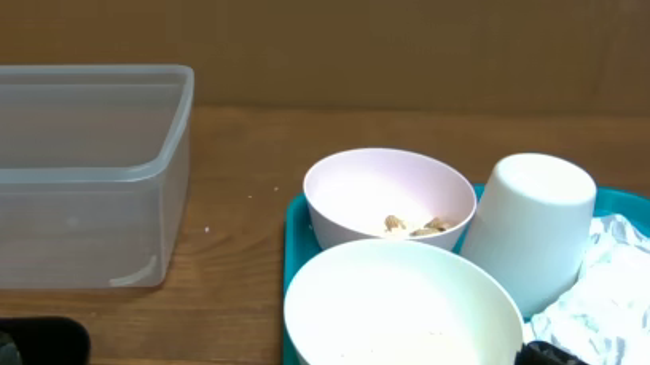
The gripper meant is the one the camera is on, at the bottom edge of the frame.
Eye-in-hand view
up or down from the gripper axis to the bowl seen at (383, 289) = Down
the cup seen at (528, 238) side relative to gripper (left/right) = Right
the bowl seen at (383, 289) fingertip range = 8.7 inches
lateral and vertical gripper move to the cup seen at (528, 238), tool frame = 6.0 inches right / 3.6 inches down
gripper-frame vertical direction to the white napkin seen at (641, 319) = Down
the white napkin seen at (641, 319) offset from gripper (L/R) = 7.9 inches right
